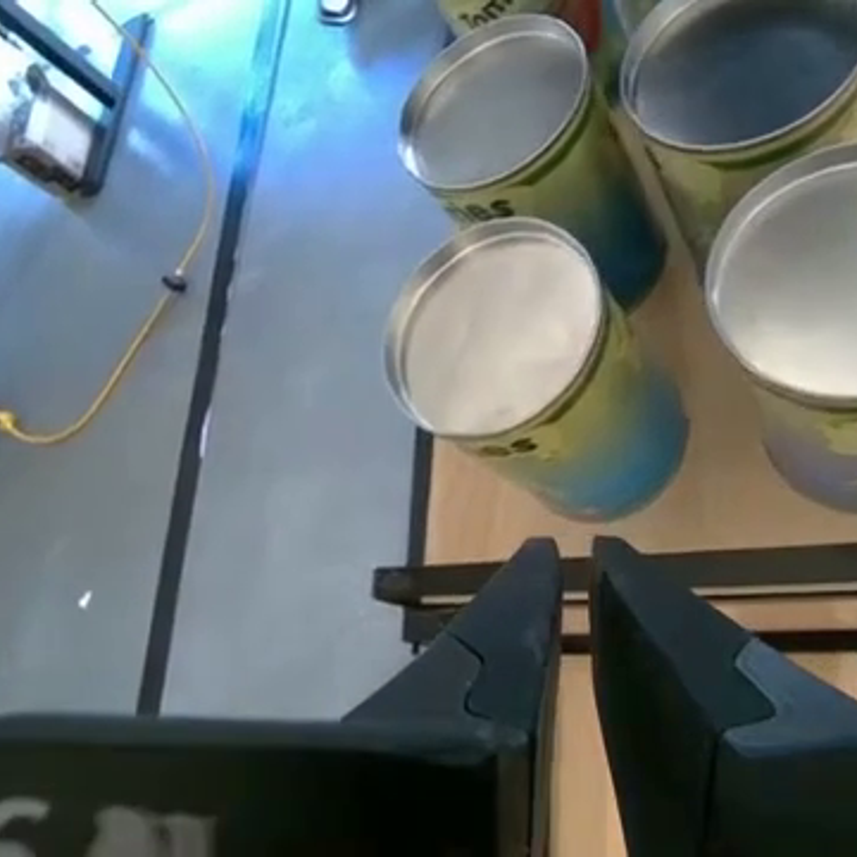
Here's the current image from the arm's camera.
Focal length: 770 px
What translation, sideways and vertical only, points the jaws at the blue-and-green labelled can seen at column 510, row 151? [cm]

1 centimeter left; 6 centimeters up

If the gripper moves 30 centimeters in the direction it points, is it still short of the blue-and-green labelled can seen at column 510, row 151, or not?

Nope

